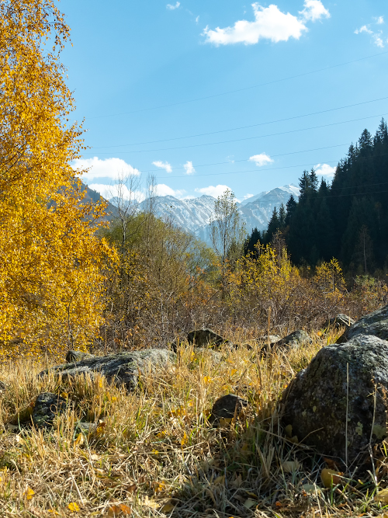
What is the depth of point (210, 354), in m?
4.414
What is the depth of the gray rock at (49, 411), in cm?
320.5
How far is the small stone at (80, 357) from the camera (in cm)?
503.1
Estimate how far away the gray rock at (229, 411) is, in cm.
270.9
